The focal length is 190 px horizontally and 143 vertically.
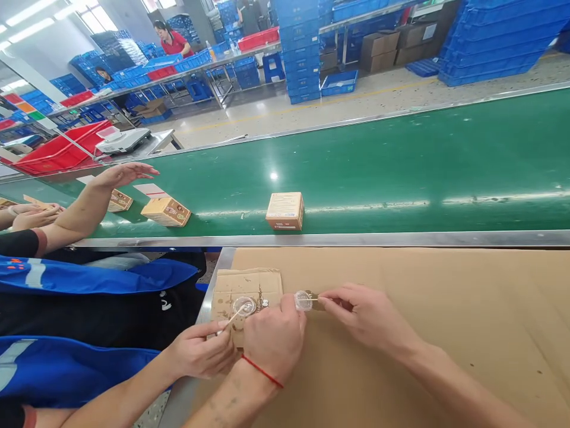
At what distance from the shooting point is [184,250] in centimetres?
66.9

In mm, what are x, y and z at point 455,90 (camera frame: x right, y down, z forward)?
(1692, -1644, 2192)

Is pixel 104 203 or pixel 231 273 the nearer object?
pixel 231 273

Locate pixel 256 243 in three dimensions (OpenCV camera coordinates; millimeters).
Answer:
(-70, 95, 457)

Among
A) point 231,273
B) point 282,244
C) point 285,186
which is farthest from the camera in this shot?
point 285,186

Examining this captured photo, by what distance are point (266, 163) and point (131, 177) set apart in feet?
1.352

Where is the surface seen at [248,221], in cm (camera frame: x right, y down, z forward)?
(-9.9, 2.9, 51.1)

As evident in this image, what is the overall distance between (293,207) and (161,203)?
36.4cm

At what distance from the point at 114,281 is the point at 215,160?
63.6cm

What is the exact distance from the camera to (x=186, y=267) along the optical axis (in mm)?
670

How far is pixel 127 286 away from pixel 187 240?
227mm

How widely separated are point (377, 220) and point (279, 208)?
0.745ft

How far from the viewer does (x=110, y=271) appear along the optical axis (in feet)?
1.532

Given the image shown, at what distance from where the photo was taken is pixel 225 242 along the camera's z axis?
478 mm

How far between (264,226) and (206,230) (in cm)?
18.2

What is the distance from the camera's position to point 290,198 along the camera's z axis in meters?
0.453

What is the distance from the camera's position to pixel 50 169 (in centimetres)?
112.3

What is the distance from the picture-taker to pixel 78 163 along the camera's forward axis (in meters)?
1.128

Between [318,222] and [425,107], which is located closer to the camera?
[318,222]

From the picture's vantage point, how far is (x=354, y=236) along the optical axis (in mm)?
428

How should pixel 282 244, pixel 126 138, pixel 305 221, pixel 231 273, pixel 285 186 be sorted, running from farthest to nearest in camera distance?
pixel 126 138 > pixel 285 186 > pixel 305 221 > pixel 282 244 > pixel 231 273

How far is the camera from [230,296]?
36.6 centimetres
